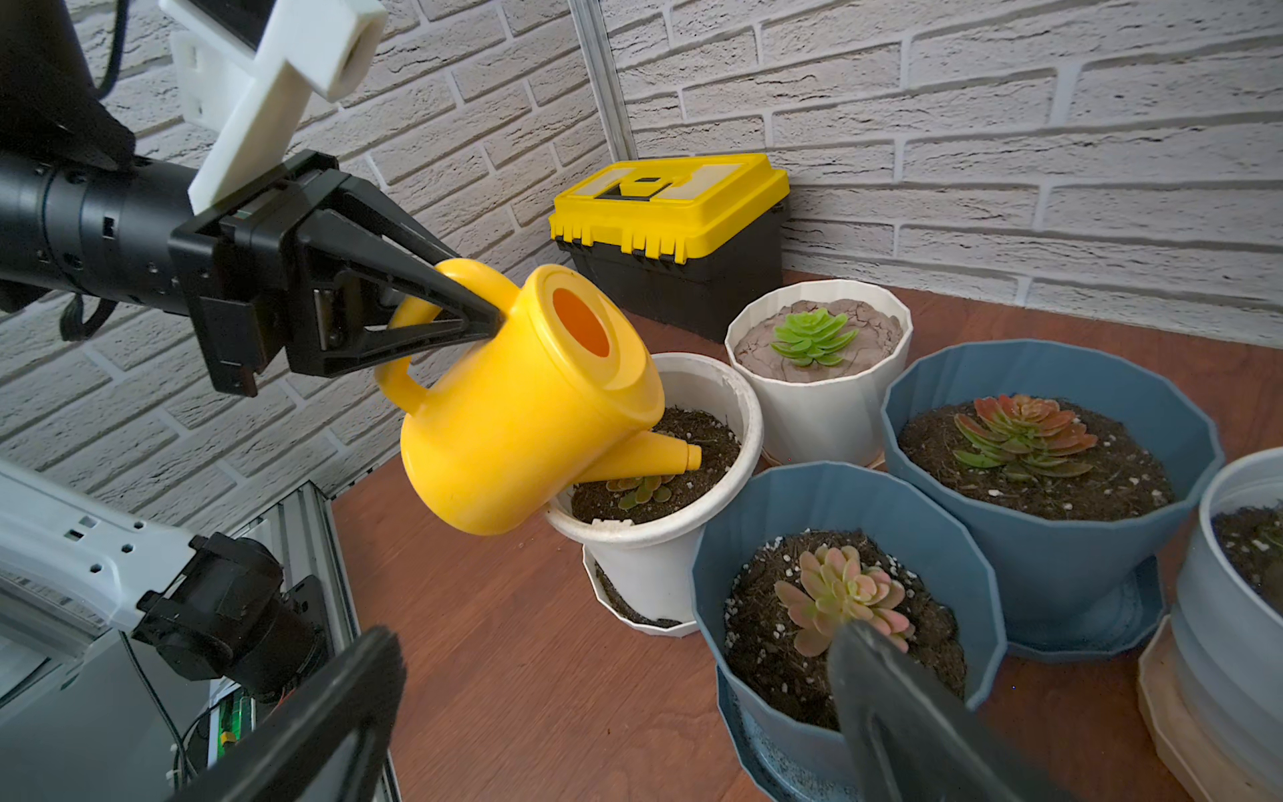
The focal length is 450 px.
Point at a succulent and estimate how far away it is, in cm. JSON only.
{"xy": [848, 591], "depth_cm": 23.1}
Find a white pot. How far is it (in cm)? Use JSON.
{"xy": [822, 419], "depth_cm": 34.6}
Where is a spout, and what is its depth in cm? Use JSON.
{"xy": [648, 455], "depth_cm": 29.1}
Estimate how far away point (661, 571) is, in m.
0.298
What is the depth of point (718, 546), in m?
0.273
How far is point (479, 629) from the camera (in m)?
0.417
